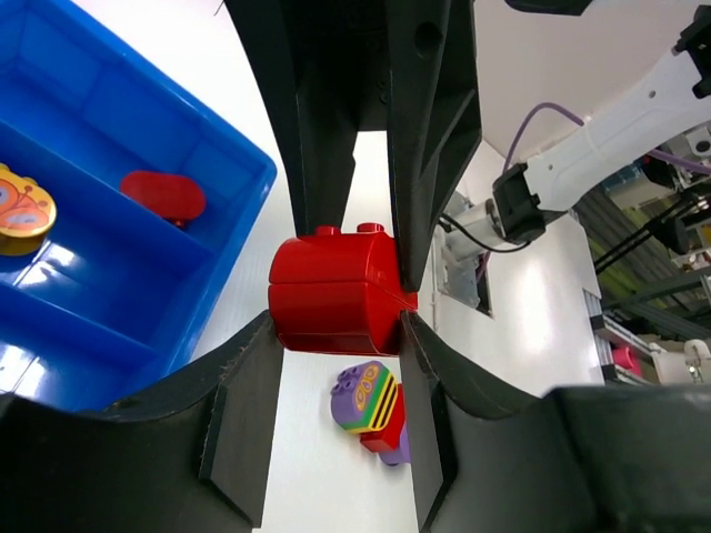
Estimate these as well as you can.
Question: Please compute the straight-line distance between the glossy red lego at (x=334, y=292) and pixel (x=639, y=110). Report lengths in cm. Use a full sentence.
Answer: The segment joining the glossy red lego at (x=334, y=292) and pixel (x=639, y=110) has a length of 41.4 cm.

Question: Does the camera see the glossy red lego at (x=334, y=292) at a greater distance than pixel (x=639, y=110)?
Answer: no

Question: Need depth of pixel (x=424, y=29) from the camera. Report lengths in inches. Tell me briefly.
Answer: Looking through the camera, pixel (x=424, y=29) is about 5.0 in away.

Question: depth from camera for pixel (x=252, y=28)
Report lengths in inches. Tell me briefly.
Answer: The distance between the lens and pixel (x=252, y=28) is 5.6 in.

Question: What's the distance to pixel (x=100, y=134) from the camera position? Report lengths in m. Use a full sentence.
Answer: From where the picture was taken, pixel (x=100, y=134) is about 0.344 m away.

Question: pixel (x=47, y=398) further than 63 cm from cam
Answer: no

